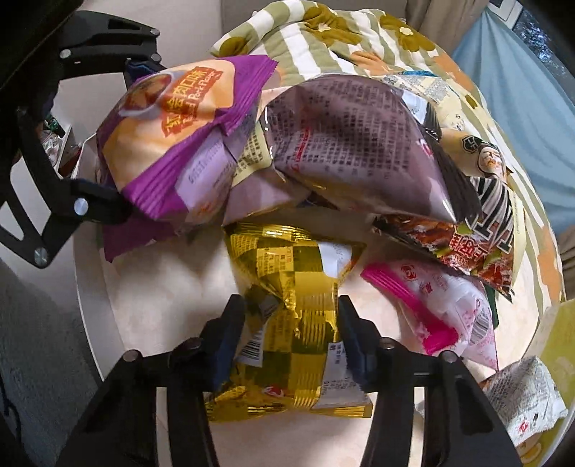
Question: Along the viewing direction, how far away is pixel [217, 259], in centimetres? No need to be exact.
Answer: 13

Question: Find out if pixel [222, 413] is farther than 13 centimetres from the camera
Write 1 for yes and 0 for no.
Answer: 0

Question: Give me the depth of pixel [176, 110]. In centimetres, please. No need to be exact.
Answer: 7

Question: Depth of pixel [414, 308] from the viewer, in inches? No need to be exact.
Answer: 4

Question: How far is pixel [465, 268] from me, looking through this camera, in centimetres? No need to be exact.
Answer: 8

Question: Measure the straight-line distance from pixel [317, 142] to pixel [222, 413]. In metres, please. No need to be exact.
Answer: 0.12

